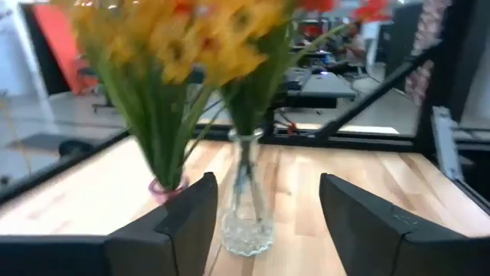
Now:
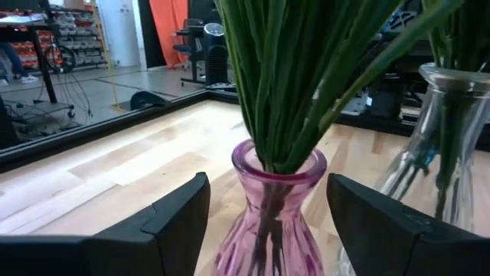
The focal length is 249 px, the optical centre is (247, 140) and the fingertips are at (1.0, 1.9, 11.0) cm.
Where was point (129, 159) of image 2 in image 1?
[74, 200]
